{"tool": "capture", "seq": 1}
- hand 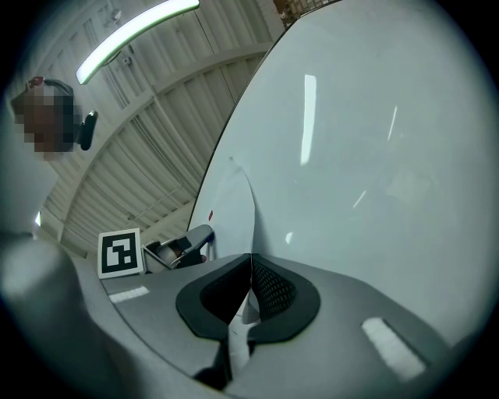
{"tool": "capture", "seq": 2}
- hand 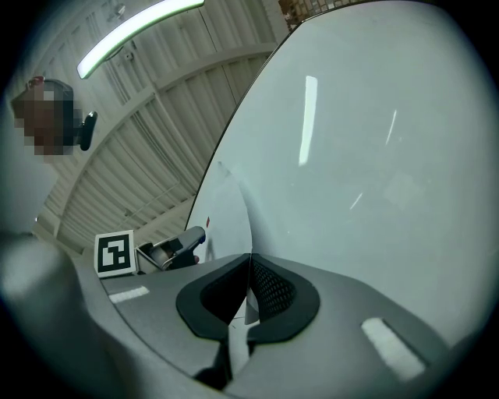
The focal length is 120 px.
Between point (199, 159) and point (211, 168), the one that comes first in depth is point (211, 168).
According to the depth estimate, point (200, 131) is 125.6 centimetres from the camera.
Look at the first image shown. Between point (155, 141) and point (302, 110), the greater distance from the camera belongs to point (155, 141).
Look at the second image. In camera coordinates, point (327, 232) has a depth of 8.2 centimetres.
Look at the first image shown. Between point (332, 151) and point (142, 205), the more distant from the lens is point (142, 205).
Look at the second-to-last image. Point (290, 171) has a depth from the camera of 10.9 centimetres.
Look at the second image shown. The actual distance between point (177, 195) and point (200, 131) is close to 102.3 centimetres.
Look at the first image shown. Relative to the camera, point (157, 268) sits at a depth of 11.8 centimetres.
